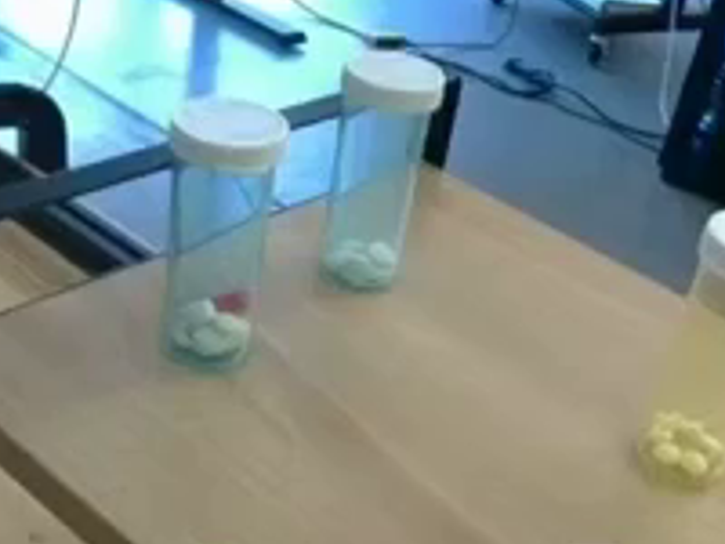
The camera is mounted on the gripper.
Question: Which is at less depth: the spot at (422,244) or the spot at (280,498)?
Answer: The spot at (280,498), by the look of it.

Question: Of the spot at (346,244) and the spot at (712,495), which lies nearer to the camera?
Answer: The spot at (712,495) is nearer.

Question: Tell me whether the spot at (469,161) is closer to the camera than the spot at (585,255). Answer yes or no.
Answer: No.

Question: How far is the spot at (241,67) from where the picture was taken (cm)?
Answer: It's roughly 326.4 cm from the lens.

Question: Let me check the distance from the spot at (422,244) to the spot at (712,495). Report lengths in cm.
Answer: Approximately 12.1 cm.

